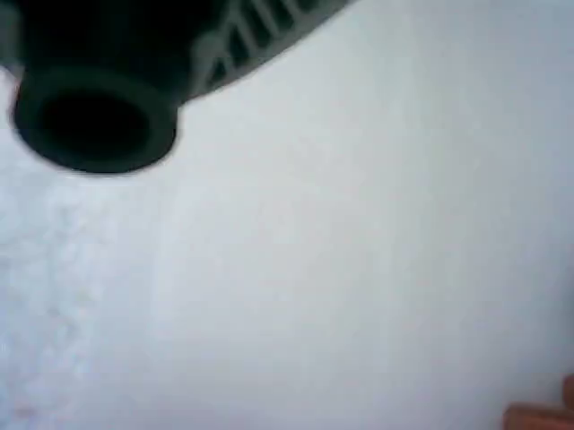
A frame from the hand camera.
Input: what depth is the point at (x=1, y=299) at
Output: 9.5 in.
